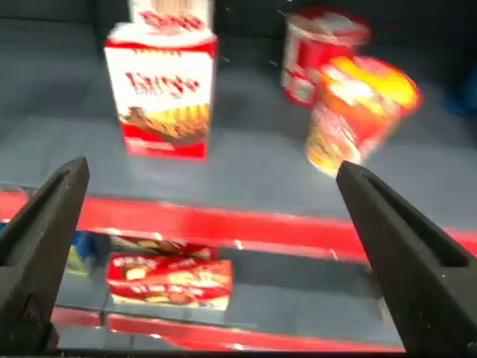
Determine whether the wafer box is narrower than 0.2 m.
yes
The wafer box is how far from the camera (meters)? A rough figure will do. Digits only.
0.33
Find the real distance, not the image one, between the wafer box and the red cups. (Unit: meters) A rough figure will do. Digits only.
0.19
